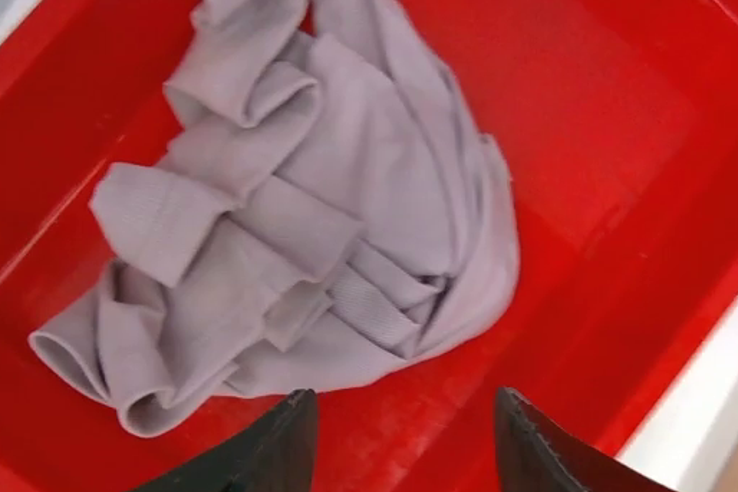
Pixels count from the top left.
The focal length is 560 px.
the red tray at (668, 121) distance from viewpoint = 32 centimetres
the red tray lateral side relative to the gripper = right
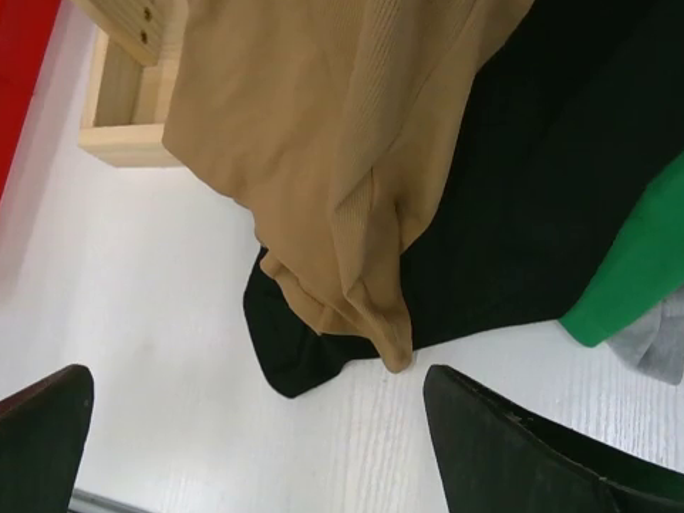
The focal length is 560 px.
the black garment at (607, 78) distance from viewpoint = 21 centimetres
the black garment at (607, 78) lateral side relative to the gripper = right
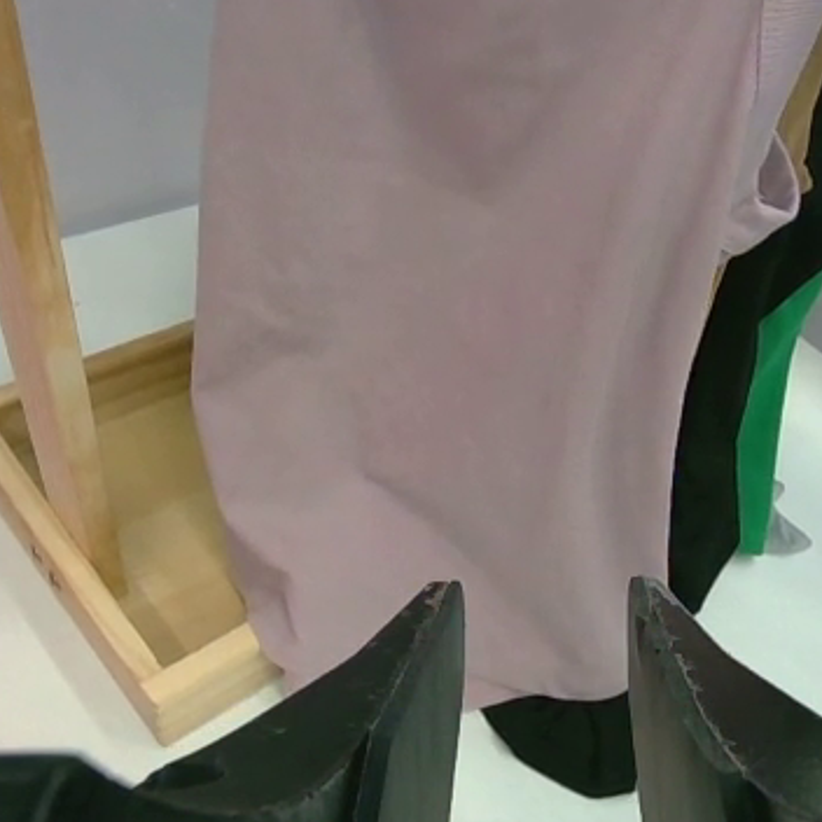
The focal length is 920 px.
the black garment at (802, 248) distance from viewpoint = 54 centimetres
the black garment at (802, 248) lateral side relative to the gripper = right
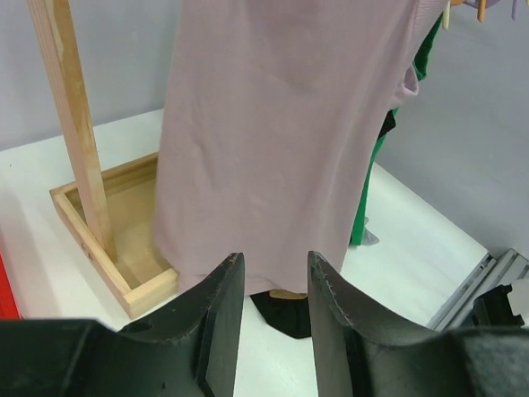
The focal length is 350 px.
the wooden post at (51, 13) distance from viewpoint = 26 centimetres
the red tray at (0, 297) lateral side relative to the gripper = left
